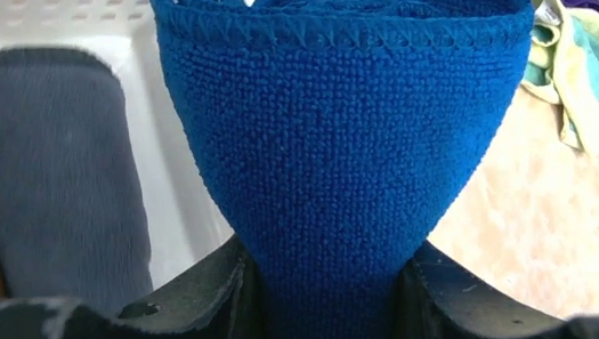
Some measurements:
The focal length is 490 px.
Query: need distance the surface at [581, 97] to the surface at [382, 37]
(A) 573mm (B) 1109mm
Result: A
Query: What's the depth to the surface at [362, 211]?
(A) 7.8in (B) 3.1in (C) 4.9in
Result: B
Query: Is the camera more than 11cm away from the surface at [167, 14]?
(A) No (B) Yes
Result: A
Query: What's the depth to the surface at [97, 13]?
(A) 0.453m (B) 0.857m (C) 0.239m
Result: C
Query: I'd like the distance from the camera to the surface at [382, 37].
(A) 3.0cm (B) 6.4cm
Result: B
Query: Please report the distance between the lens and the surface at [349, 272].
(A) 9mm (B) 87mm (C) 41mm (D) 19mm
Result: B
